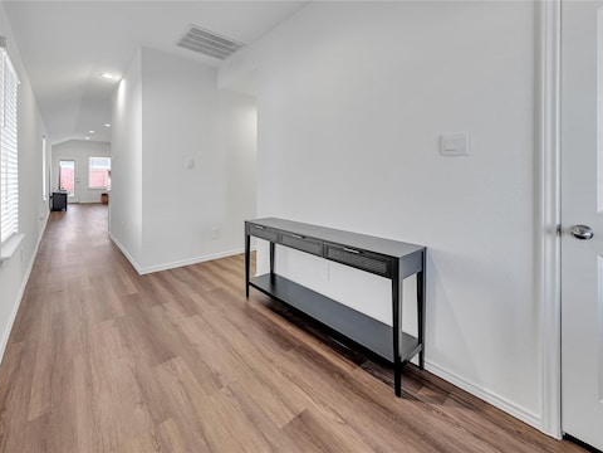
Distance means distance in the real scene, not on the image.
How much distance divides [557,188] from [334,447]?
1.52 meters

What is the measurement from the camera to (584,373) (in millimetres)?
1472

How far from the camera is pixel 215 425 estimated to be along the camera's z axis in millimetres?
1469

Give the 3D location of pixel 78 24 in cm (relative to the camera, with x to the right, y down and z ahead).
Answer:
(-217, -196, 282)

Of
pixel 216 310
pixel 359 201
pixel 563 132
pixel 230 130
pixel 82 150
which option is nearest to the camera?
pixel 563 132

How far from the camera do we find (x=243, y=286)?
3.35m

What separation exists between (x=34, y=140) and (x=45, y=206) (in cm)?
380

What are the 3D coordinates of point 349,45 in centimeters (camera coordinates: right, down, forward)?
(34, -132, 233)

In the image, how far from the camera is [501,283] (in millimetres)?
1675

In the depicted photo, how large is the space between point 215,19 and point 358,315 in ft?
9.59

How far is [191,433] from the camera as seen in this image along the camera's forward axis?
141 centimetres

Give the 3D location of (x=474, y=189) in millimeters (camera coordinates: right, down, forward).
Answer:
(904, -197, 1747)

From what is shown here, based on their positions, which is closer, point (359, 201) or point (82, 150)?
point (359, 201)

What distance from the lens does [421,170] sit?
6.44 feet

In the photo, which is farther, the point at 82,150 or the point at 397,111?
the point at 82,150

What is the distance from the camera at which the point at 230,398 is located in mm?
1659

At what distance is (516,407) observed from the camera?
1645 mm

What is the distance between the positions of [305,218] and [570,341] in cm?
184

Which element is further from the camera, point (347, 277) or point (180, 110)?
point (180, 110)

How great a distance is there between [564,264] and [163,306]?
2821 millimetres

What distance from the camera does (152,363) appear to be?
192 centimetres

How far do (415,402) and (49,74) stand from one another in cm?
572

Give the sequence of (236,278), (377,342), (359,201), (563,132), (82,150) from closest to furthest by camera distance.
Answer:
1. (563,132)
2. (377,342)
3. (359,201)
4. (236,278)
5. (82,150)
